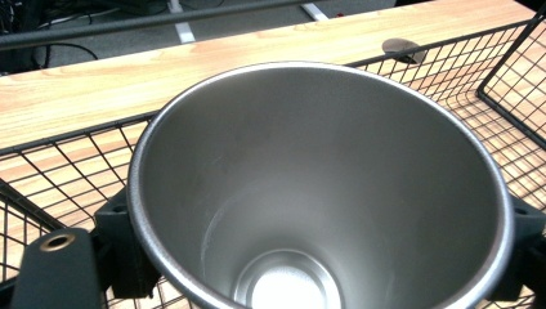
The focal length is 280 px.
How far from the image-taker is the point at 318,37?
31.3 cm

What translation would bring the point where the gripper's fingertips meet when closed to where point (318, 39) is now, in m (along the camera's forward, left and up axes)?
(0.199, -0.041, 0.137)

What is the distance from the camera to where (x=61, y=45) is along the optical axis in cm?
125.6

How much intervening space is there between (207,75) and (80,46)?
1353 mm

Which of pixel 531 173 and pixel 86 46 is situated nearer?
pixel 531 173

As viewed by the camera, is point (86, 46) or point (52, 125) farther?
point (86, 46)

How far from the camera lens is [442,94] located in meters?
0.248

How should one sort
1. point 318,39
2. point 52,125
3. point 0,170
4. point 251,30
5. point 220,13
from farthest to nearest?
point 251,30 → point 318,39 → point 52,125 → point 0,170 → point 220,13

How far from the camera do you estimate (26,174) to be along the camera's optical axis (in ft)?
0.621

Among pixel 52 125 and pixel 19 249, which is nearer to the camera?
pixel 19 249

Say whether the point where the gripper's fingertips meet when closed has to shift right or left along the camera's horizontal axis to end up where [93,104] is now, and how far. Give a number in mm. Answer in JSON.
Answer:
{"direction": "left", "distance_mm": 159}

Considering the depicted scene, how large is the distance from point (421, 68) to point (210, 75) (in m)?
0.219

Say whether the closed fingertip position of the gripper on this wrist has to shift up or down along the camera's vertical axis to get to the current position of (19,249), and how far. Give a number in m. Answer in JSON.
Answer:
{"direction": "down", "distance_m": 0.047}

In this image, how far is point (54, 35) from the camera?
0.089 meters

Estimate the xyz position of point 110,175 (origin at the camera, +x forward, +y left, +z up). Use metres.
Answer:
(0.194, 0.114, -0.015)

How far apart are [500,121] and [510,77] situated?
3.11 inches

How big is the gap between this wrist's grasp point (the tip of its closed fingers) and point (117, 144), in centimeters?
16.2

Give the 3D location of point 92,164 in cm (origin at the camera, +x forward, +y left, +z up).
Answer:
(20.0, 13.0, -0.7)

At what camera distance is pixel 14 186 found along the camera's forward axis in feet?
0.603

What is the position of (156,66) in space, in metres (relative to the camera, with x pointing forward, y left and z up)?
(0.266, 0.111, 0.085)

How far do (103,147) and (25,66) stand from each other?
1.223 meters

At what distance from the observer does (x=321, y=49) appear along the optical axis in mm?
300

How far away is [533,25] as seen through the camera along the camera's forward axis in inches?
8.76

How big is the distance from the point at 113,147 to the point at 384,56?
0.201 meters

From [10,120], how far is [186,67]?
14.3 cm

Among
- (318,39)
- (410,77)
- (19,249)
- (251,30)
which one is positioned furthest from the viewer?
(251,30)

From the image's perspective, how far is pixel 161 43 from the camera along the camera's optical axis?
4.305ft
